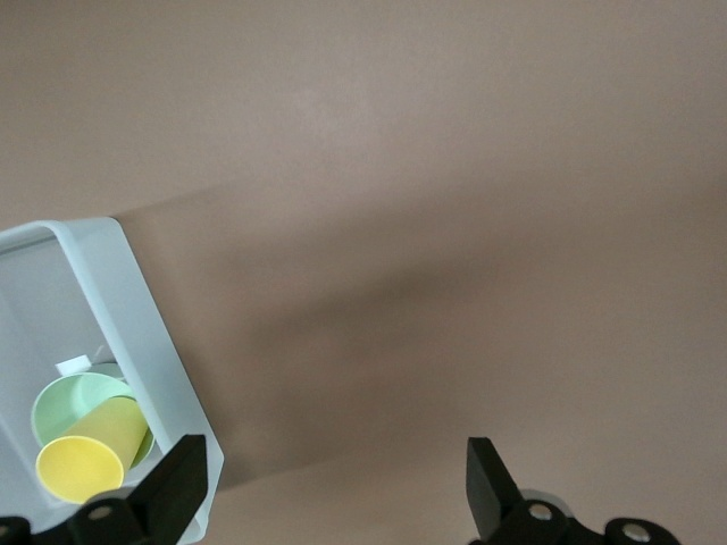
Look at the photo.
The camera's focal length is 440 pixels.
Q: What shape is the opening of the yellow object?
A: Round
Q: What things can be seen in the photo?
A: A pale bin holding a yellow cup, a light green cup and a small white piece sits on a plain beige-brown surface, with black gripper fingers at the bottom edge.
Q: Tell me which of the point at (557, 164) and the point at (2, 242) is more distant from the lens. Use a full sentence.
A: As for the point at (557, 164) and the point at (2, 242), the farther away is the point at (557, 164).
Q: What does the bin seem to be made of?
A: It seems to be made of smooth plastic.
Q: What's the range from the camera to the point at (180, 274)? A rough figure will do. Use a full sentence.
A: The point at (180, 274) lies at roughly 43 cm from the camera.
Q: How much distance separates the camera from the grey bin seen at (125, 307)? A rough figure will do. Use a full sentence.
A: Looking through the camera, the grey bin seen at (125, 307) is about 37 cm away.
